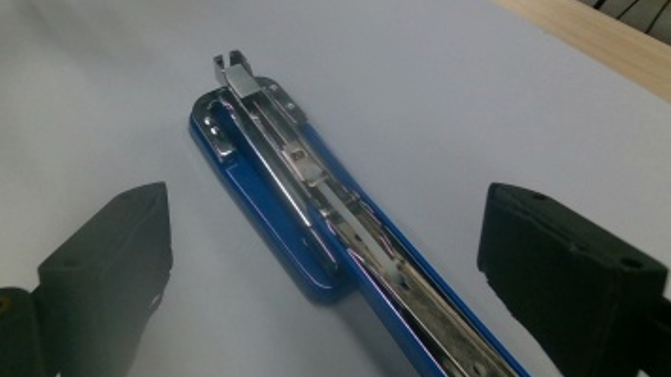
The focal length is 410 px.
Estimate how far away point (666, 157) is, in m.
0.23
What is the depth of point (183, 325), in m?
0.17
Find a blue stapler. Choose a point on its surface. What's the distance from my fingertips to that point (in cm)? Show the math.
Where the fingertips would meet: at (320, 202), depth ≈ 11.2 cm
Blue stapler: at (342, 249), depth ≈ 15.9 cm
Ahead = object depth - fingertip depth = 15.9 - 11.2 = 4.7 cm
Right of the fingertips ≈ 1.2 cm
Down from the fingertips ≈ 2.1 cm
Total distance = √(ahead² + right² + down²) = √(4.7² + 1.2² + 2.1²) = 5.3 cm
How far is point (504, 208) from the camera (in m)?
0.09
